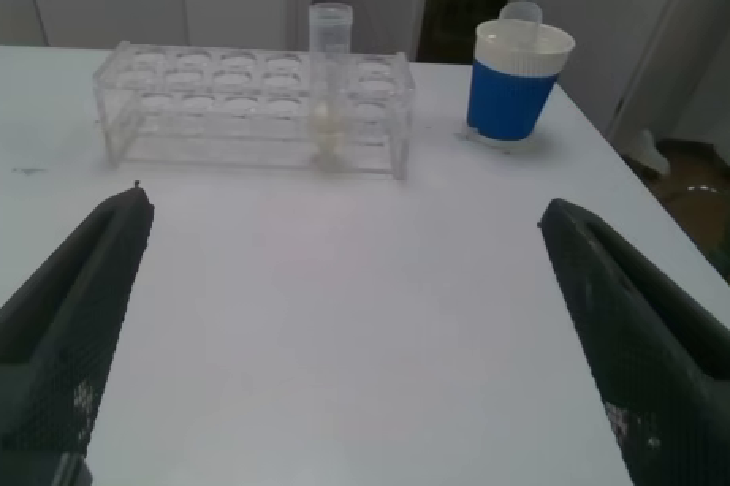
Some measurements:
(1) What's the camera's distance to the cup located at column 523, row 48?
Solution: Approximately 40.8 cm.
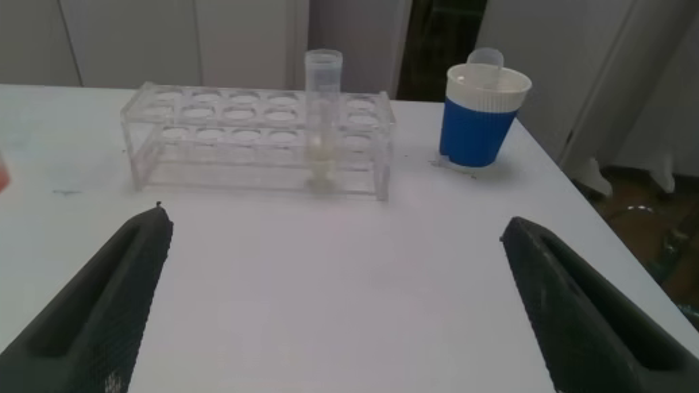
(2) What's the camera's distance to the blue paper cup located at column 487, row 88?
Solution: Approximately 40.5 cm.
